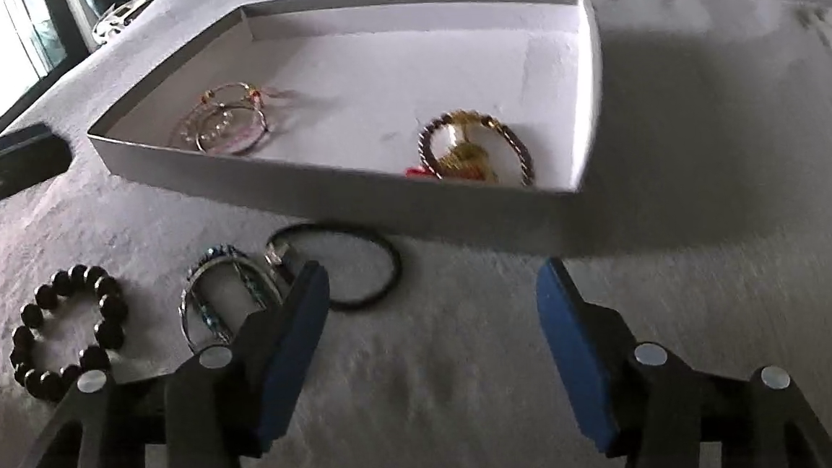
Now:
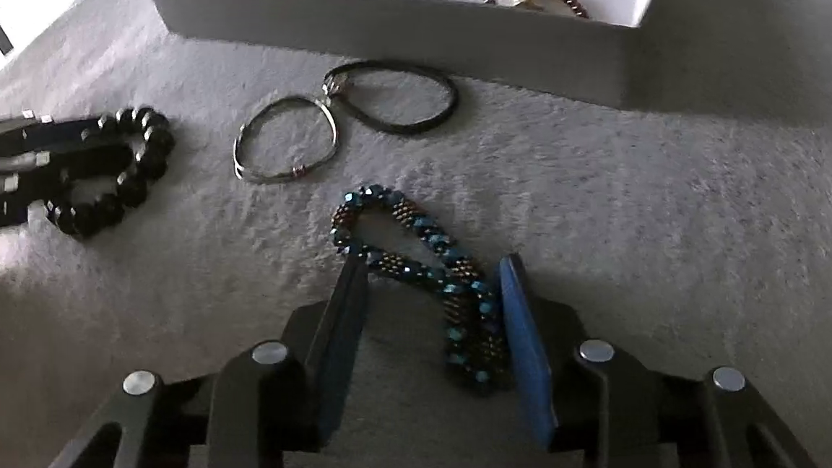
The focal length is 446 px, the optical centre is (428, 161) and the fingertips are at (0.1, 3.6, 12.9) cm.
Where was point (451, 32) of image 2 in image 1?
[389, 199]
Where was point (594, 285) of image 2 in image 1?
[549, 453]
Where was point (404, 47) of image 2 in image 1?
[342, 210]
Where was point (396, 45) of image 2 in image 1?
[334, 209]
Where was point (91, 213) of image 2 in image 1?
[58, 382]
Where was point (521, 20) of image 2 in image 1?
[459, 191]
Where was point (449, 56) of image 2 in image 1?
[389, 218]
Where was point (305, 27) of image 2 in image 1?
[243, 188]
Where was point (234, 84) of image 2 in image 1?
[178, 244]
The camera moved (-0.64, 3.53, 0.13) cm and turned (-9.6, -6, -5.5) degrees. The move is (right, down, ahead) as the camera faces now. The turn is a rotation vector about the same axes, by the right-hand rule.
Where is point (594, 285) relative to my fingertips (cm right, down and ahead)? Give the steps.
Match in image 1: (549, 453)
Lens distortion: too large to triangulate
Estimated depth ~ 11.2 cm
Right of the camera ~ 4.5 cm
Down from the camera ~ 3.4 cm
Offset = (right, down, depth) - fingertips = (4.5, 3.4, 11.2) - (0.1, 3.6, 12.9) = (4.4, -0.2, -1.7) cm
Would closing now pinch that exact spot? maybe
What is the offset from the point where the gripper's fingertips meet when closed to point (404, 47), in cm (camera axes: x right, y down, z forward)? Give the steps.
Match in image 1: (342, 210)
Lens distortion: small
Corrected for the turn = (342, 210) rotated by (9.6, 6, 5.5) degrees = (389, 129)
Parallax in y = 129 - 47 = 82 px
Pixels from centre = 129 - 161 = -32 px
Depth = (focal length * move down - pixels from centre * move ahead) / parallax = (446 * 3.53 - (-32) * 0.13) / 82 = (1574.38 - (-4.16)) / 82 = 1578.54 / 82 = 19.3 cm
Right of the camera = (x - centre x) * depth / focal length = (404 - 428) * 19.3 / 446 = -1.0 cm
Down from the camera = (y - centre y) * depth / focal length = (47 - 161) * 19.3 / 446 = -4.9 cm
Offset = (right, down, depth) - fingertips = (-1.0, -4.9, 19.3) - (0.1, 3.6, 12.9) = (-1.1, -8.5, 6.4) cm
Would closing now pinch that exact spot? no
